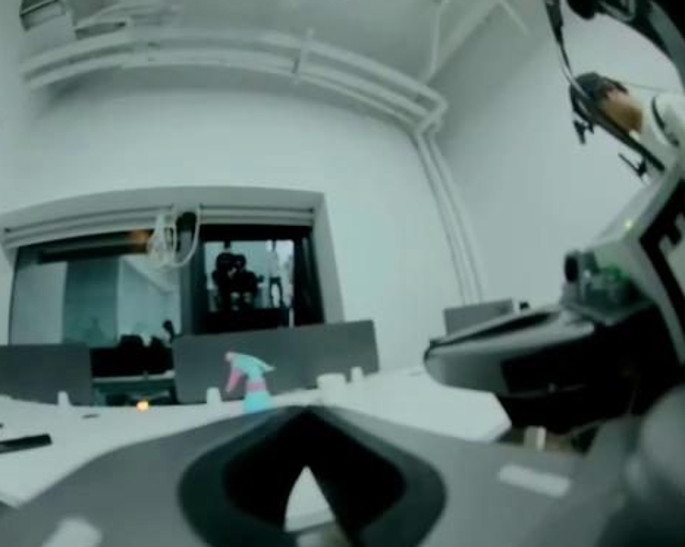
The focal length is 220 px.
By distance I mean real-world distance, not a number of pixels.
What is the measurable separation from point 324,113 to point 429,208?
1.130 meters

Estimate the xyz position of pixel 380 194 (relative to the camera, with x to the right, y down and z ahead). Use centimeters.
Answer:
(27.2, -55.3, 153.7)

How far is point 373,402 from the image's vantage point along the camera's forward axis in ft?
1.911

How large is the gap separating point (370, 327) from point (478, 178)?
1705 mm

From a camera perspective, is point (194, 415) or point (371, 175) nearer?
point (194, 415)

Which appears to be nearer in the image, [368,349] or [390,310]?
[368,349]

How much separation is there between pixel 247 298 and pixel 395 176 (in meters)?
1.425

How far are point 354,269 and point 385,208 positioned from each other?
55.8 cm

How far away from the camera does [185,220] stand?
42.43 inches

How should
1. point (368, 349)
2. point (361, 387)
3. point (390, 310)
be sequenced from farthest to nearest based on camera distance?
1. point (390, 310)
2. point (368, 349)
3. point (361, 387)

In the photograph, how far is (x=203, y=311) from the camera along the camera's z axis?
1098 millimetres

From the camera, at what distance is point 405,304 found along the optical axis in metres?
1.320

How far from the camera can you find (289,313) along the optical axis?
1.400 meters

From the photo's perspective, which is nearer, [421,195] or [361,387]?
[361,387]

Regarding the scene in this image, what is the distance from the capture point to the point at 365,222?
137.0 cm

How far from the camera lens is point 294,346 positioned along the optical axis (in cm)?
77.4

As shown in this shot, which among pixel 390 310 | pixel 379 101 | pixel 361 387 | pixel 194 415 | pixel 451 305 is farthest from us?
pixel 379 101

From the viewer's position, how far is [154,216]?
0.943 m

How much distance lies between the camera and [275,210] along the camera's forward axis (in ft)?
4.248

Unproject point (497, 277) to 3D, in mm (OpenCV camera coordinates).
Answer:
(1246, 12, 1648)

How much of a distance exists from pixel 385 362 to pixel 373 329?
31.4 centimetres

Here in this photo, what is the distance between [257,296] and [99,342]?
106.2 cm

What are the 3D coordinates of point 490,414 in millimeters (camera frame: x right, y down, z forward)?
(326, 284, 383)
